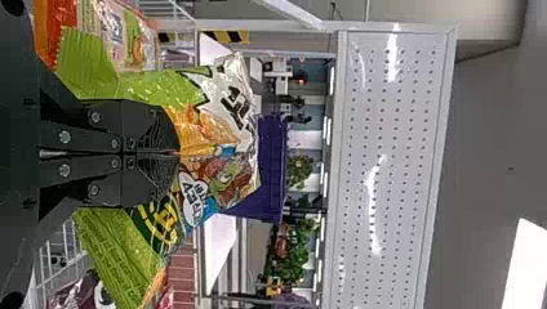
The surface at (412, 256) from the surface at (474, 63), distance?
A: 27 feet
B: 8 feet
C: 12 feet
D: 18 feet
Answer:
B
Work out how far the surface at (441, 197) is from the camera's viewpoint.
A: 3 feet
B: 9 feet
C: 17 feet
D: 5 feet
Answer:
B
how far away is the surface at (427, 13) from the camera in this shot
A: 3 feet
B: 2 feet
C: 6 feet
Answer:
C
